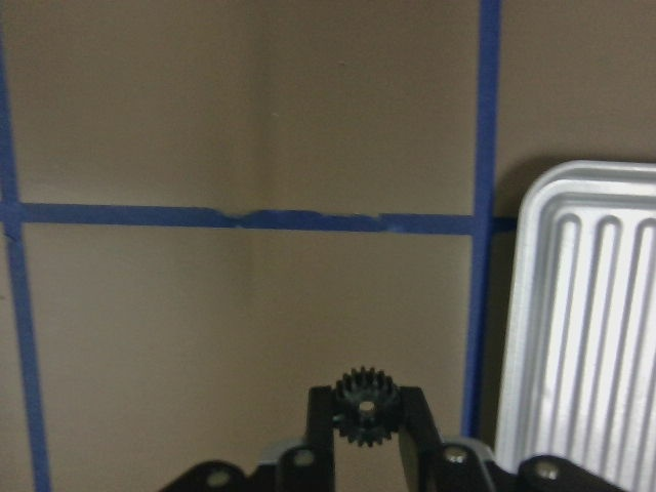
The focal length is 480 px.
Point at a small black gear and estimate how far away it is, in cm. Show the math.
Position in the image: (367, 399)
Edges: (366, 370), (366, 444)
Apparent size = 444 - 370 = 74 px
Actual size ≈ 2.2 cm
Depth = focal length * actual size / apparent size = 480 * 2.2 / 74 = 14.3 cm
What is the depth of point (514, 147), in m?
0.236
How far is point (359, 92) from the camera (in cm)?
23.3
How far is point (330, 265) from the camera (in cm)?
24.8
